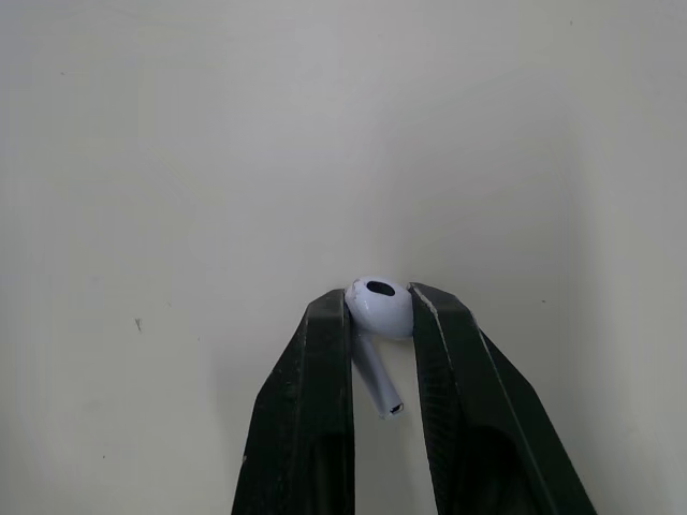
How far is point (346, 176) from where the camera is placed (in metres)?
0.10

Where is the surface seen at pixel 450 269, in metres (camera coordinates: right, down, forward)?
(0.025, 0.002, 0.102)

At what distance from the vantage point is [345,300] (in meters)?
0.09

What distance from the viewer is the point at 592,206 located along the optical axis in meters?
0.10

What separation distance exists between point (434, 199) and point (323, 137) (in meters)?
0.03

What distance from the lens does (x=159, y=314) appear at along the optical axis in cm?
10.7

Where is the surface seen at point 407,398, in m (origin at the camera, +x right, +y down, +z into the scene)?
(0.014, 0.033, 0.098)

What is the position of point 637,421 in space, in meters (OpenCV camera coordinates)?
(0.071, 0.040, 0.101)

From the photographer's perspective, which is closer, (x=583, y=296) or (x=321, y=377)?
(x=321, y=377)

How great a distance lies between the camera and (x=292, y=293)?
10.4 centimetres

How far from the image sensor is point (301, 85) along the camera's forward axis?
10.3cm

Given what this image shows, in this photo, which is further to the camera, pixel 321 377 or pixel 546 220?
pixel 546 220

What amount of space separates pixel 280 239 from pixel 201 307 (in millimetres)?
27

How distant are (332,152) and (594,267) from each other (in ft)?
0.23

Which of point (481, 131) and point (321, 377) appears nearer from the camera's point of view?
point (321, 377)

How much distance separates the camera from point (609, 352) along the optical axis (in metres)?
0.10

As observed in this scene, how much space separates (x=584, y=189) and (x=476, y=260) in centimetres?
3.2

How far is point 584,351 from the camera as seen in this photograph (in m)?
0.10

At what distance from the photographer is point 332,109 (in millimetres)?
103

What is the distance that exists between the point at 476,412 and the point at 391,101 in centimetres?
7.4

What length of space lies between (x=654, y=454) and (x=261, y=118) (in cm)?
12.6
